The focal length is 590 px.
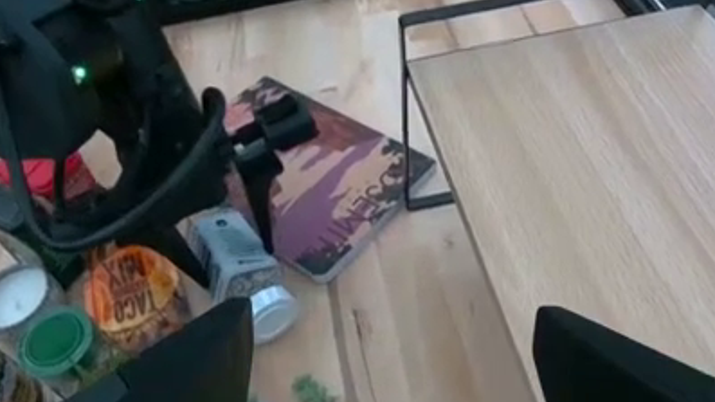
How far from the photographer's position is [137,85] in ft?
1.045

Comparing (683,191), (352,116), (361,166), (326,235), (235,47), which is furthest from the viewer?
(235,47)

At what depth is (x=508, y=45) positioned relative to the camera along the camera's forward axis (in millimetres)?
378

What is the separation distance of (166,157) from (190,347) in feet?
0.898

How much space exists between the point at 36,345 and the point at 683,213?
35.1 cm

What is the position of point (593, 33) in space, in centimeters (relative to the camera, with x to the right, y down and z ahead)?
(15.0, -10.7, 37.8)

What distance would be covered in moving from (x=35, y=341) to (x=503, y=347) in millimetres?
299

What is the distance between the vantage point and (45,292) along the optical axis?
43.4 centimetres

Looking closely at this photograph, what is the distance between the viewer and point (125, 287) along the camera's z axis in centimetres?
45.2

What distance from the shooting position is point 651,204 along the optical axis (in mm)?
291

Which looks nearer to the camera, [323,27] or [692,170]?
[692,170]

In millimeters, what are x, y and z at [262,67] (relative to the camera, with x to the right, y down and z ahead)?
(-103, -142, 626)

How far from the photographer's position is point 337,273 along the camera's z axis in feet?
1.497

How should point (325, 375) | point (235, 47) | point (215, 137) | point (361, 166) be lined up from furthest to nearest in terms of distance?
point (235, 47), point (361, 166), point (325, 375), point (215, 137)

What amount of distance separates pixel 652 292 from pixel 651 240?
1.14 inches

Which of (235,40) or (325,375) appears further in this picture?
(235,40)

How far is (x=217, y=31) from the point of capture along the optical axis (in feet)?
2.213

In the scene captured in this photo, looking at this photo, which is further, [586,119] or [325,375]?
[325,375]

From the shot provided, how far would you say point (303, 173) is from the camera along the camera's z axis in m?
0.520

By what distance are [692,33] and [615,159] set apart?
123 mm

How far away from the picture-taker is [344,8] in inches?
26.79

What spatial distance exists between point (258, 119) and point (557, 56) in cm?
19.7

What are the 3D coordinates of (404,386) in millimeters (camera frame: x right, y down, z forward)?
(32, 127, 395)
